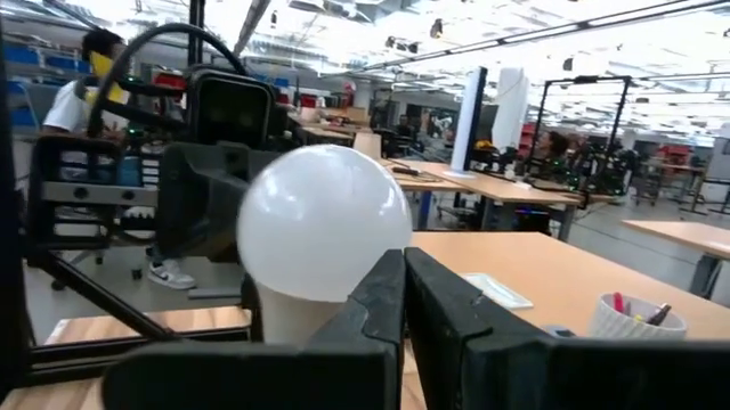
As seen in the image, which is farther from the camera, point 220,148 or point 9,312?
point 9,312

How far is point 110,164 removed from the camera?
0.634 ft

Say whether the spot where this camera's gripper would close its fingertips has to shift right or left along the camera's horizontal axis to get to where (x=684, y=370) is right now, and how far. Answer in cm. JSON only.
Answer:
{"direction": "right", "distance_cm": 1.8}

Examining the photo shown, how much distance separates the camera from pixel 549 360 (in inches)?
1.36

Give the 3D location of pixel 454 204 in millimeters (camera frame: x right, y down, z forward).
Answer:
(1020, 34, 4137)

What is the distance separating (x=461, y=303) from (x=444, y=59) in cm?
550.6

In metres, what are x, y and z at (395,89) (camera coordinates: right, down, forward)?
(0.448, -1.592, 5.223)

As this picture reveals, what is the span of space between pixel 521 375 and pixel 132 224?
0.21 m

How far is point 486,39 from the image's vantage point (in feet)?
15.87

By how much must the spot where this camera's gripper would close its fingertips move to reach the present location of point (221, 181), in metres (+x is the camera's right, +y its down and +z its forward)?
(-0.079, -0.028, 0.068)

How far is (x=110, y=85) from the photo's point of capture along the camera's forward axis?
198 millimetres

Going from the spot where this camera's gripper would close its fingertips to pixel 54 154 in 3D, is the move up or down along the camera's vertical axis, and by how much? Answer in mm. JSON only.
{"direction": "up", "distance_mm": 41}

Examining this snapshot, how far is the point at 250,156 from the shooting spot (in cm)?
20.0

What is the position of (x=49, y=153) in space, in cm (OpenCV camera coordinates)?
(-15.2, -2.3, 17.6)

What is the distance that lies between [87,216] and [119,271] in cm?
244.6

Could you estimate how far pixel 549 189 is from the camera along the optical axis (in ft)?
9.67

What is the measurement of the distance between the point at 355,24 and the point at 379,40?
383mm

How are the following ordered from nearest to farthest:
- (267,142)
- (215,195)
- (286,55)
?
(215,195), (267,142), (286,55)

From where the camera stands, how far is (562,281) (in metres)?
0.97

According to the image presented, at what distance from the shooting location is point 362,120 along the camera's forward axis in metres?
4.54

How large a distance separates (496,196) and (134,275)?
2287 mm

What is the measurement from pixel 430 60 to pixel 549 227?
3143mm

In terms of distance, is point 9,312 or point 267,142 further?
point 9,312

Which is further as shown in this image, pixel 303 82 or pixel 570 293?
pixel 303 82

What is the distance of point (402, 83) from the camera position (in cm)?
518.7

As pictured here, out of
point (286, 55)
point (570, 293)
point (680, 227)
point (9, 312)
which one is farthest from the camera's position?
point (286, 55)

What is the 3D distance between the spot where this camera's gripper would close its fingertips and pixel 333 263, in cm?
2.0
